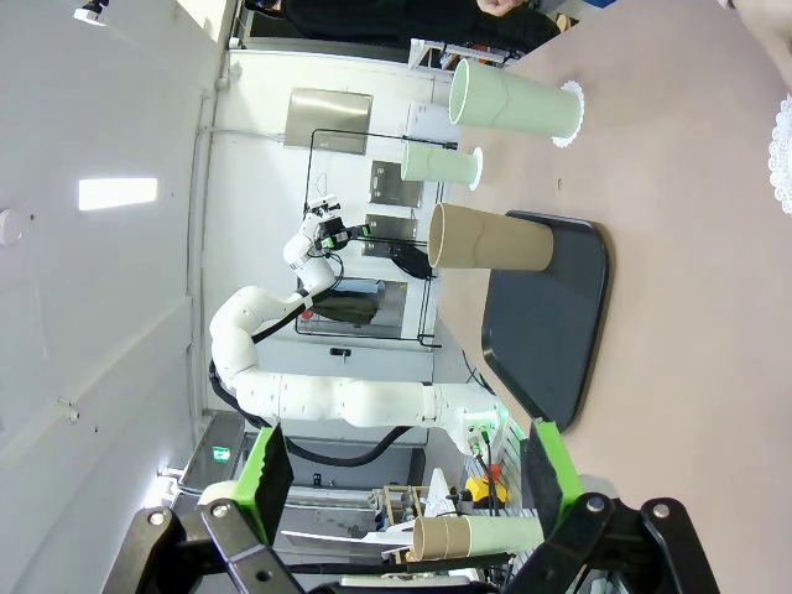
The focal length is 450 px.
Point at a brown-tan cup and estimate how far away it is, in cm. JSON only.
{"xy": [468, 238], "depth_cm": 54.6}
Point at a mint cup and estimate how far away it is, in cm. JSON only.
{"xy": [490, 98], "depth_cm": 48.2}
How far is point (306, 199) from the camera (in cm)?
416.0
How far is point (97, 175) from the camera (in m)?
2.19
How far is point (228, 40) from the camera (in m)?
3.62
